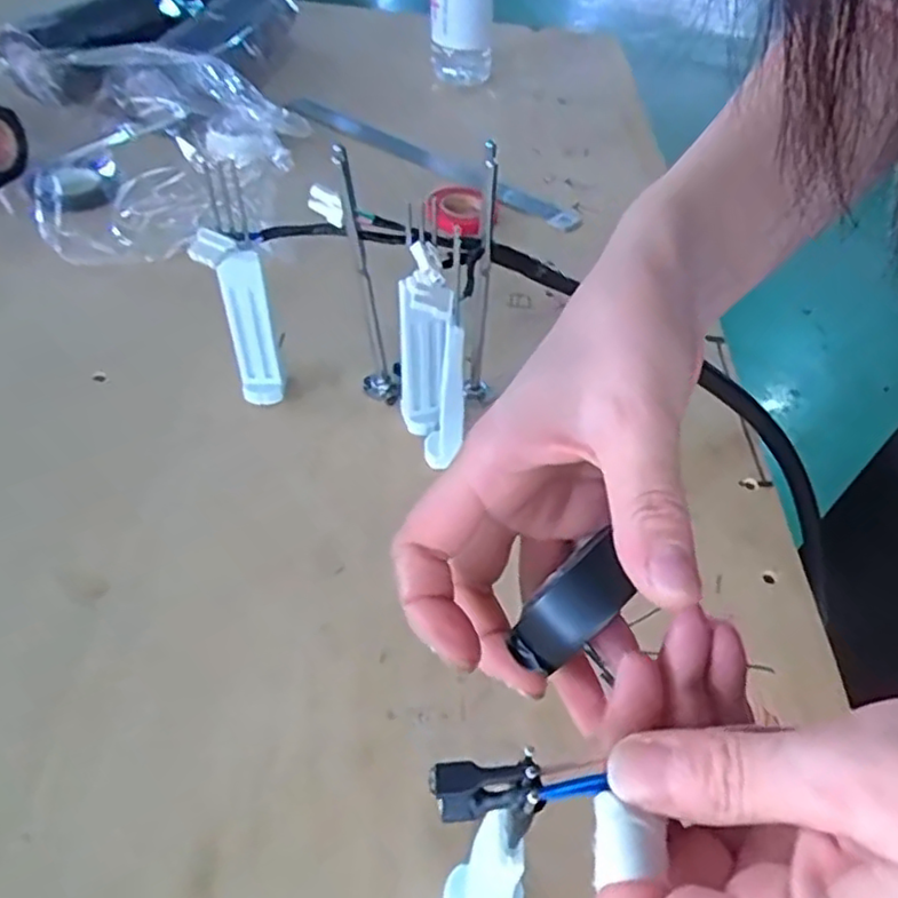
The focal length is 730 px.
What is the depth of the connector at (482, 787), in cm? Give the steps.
Edges: (430, 788), (533, 783)
Actual size ≈ 2.5 cm
Apparent size = √((533 − 430)² + (788 − 783)²) = 103 px
Distance = focal length × actual size / apparent size = 730 × 2.5 / 103 = 17.7 cm
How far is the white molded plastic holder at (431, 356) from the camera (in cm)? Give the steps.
Edges: (431, 244), (434, 470)
Actual size ≈ 11.9 cm
Apparent size = √((434 − 431)² + (470 − 244)²) = 226 px
Distance = focal length × actual size / apparent size = 730 × 11.9 / 226 = 38.4 cm
